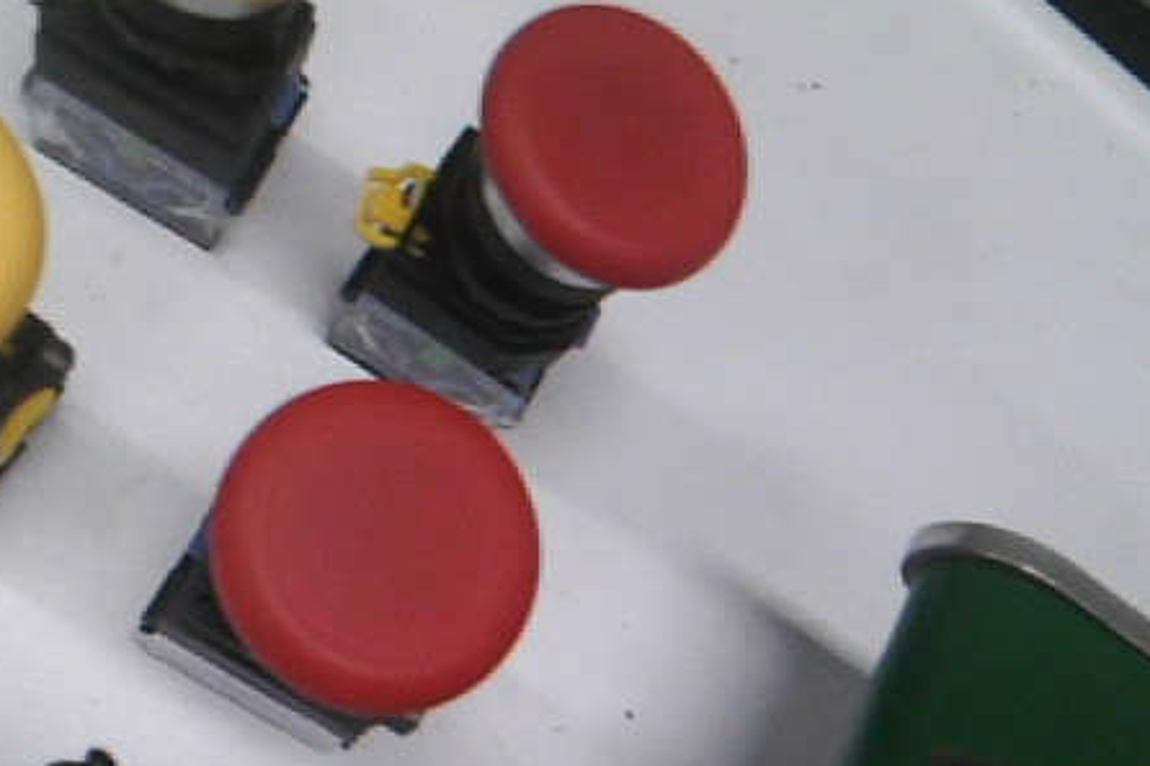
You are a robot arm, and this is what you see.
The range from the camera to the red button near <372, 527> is 5.6 inches.
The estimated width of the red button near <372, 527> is 1.5 inches.
